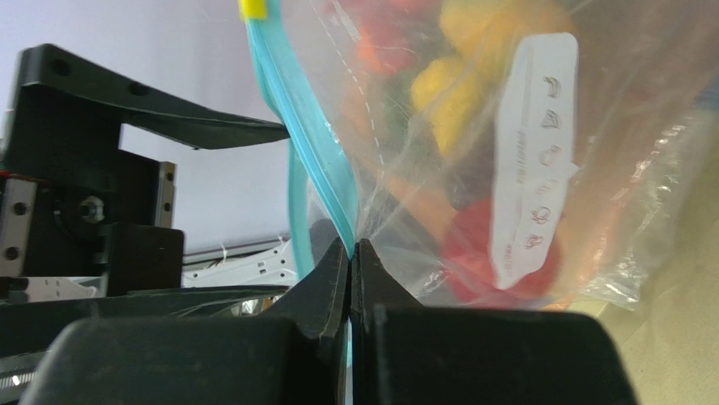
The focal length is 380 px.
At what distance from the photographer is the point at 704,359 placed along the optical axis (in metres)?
0.207

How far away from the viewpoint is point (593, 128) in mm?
270

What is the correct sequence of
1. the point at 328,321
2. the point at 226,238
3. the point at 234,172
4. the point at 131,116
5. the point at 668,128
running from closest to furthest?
the point at 328,321
the point at 131,116
the point at 668,128
the point at 234,172
the point at 226,238

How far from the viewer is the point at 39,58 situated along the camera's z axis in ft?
0.535

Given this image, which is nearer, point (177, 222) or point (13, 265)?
point (13, 265)

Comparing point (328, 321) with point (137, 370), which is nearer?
point (137, 370)

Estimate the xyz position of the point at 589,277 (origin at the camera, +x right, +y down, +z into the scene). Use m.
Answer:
(0.169, 0.055, 0.283)

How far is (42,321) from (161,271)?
69mm

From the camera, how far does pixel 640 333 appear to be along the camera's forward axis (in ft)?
0.816

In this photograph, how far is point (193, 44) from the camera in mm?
609

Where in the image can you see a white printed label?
(532,154)

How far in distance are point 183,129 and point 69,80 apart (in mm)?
56

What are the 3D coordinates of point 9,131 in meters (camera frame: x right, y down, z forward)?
(-0.154, -0.031, 0.162)

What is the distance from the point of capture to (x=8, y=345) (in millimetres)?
143

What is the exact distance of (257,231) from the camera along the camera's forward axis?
90.5cm

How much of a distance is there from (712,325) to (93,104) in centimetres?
33.7

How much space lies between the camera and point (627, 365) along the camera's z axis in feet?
0.835

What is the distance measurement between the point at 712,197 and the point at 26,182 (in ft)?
1.191
